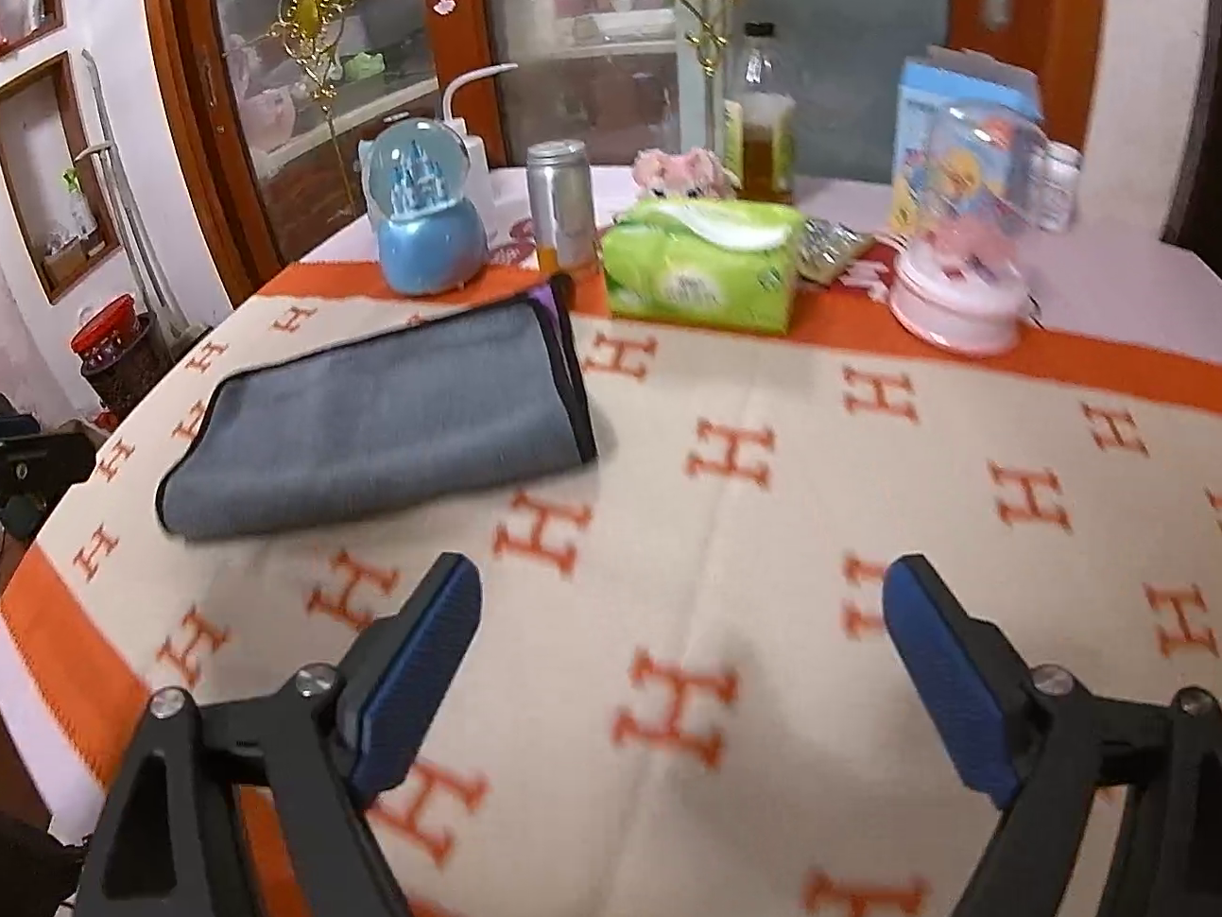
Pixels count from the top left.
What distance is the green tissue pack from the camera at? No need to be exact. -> 39 cm
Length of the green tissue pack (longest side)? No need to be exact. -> 14 cm
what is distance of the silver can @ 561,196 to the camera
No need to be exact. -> 44 cm
